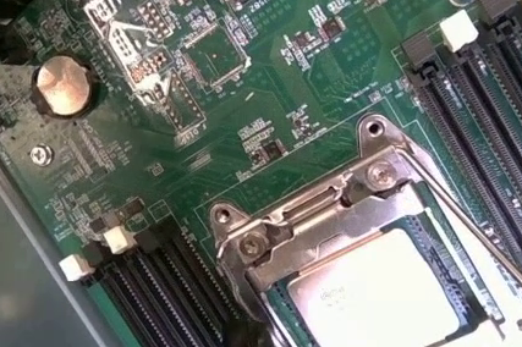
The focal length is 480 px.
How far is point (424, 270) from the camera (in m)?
0.147
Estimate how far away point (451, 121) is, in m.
0.139
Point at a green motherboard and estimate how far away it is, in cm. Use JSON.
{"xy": [308, 37], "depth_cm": 14.7}
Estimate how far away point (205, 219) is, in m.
0.168
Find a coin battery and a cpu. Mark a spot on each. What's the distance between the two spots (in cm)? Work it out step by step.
Coin battery: pixel (65, 87), depth ~ 16.4 cm
Cpu: pixel (375, 299), depth ~ 15.2 cm
Gap in the image plane ~ 12.3 cm
Depth gap = 16.4 - 15.2 = 1.2 cm
Straight-line distance = sqrt(gap in the image plane**2 + depth gap**2) = sqrt(12.3**2 + 1.2**2) = 12.4 cm
